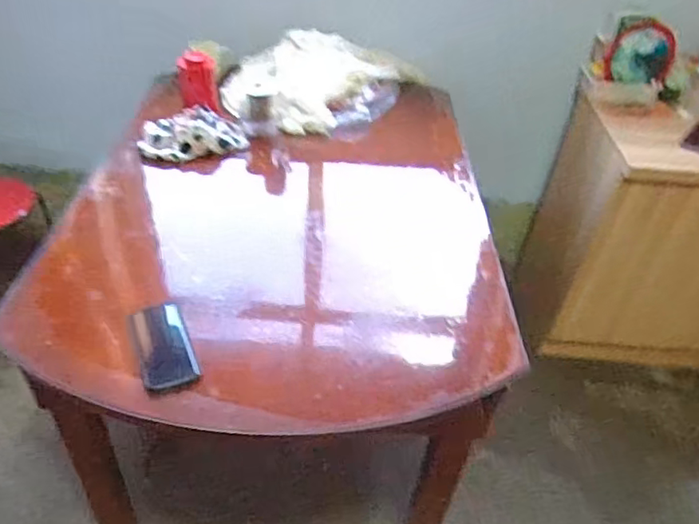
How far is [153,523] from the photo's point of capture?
1353 millimetres

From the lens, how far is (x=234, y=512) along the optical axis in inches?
53.57

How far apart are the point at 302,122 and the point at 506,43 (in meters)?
0.78

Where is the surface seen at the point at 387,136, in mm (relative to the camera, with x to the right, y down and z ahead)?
(91, -308, 1470)

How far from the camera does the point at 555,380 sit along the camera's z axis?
1.80 m

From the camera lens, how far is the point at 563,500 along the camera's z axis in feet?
4.76

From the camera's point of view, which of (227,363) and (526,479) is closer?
(227,363)

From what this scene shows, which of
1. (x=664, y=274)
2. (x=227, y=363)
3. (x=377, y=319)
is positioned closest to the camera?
(x=227, y=363)

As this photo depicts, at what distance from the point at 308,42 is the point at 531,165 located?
2.736 ft

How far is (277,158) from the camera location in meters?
1.48

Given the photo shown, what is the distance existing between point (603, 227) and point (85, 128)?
1.92 metres

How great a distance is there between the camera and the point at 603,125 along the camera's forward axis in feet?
5.11

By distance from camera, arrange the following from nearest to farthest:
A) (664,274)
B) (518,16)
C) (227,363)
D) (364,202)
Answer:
(227,363) → (364,202) → (664,274) → (518,16)

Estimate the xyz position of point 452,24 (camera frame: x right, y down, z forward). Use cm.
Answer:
(31.9, -74.0, 188.4)

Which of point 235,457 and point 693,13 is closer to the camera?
point 235,457

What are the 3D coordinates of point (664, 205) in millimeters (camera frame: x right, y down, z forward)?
(751, -133, 1454)

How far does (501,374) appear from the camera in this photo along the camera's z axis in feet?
2.90

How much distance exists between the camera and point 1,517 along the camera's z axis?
4.423 ft

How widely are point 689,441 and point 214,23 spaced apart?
7.066ft

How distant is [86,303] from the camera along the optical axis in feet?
3.22

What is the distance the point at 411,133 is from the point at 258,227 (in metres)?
0.68

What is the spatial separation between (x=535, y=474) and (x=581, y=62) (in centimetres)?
112.4

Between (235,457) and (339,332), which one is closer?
(339,332)
